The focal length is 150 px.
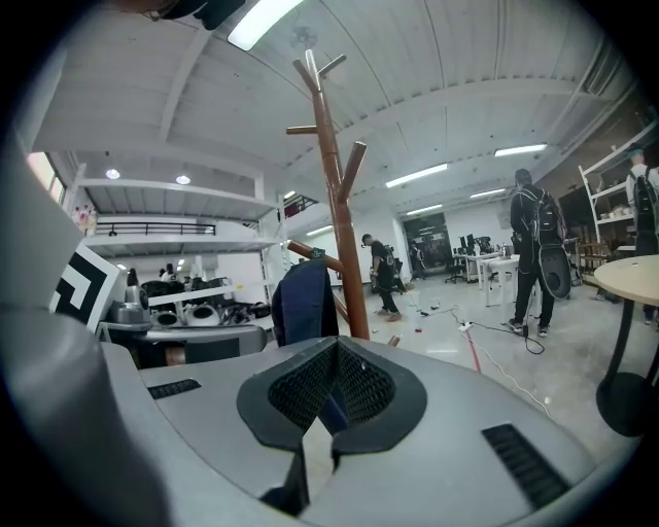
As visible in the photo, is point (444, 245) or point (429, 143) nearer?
point (429, 143)

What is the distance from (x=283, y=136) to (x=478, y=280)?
16.629 ft

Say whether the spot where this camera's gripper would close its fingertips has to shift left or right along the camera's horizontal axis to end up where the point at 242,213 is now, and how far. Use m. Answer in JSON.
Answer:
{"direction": "left", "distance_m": 1.074}

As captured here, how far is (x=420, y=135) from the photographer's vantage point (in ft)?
6.08

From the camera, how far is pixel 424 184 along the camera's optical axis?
140.07 inches

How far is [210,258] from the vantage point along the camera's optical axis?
5154mm

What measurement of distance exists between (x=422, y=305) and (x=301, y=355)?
10.878 feet

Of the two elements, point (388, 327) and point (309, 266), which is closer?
point (309, 266)

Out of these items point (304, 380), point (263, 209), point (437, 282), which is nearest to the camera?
point (304, 380)

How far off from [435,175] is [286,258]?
3872mm

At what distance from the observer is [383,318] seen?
263.5cm

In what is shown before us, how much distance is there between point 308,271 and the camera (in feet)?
0.62

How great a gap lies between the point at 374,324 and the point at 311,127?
2.64 meters

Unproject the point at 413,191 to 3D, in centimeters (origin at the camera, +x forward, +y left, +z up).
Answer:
(397.4, -224.6, 203.4)

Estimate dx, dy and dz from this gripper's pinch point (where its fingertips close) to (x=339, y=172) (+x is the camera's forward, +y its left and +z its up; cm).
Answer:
(12.9, -1.4, 20.2)

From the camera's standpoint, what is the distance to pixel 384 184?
3.52 meters

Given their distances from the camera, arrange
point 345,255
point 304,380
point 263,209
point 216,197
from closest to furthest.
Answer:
point 304,380 → point 345,255 → point 216,197 → point 263,209

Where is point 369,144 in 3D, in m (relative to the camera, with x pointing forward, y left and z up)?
(2.099, -0.539, 1.882)

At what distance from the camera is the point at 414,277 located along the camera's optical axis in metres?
4.97

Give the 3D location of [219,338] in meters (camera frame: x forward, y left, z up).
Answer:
(0.088, 0.081, -0.053)

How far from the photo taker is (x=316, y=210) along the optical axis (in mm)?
4821

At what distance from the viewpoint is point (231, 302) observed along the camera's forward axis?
5.14 meters

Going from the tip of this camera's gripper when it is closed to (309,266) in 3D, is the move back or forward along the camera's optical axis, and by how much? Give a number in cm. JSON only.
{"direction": "forward", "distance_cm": 8.8}

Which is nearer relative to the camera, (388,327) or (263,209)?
(263,209)

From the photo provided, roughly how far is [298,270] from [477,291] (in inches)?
153.82

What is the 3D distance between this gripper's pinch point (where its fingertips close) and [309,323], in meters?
0.06

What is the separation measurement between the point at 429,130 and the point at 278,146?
2.30m
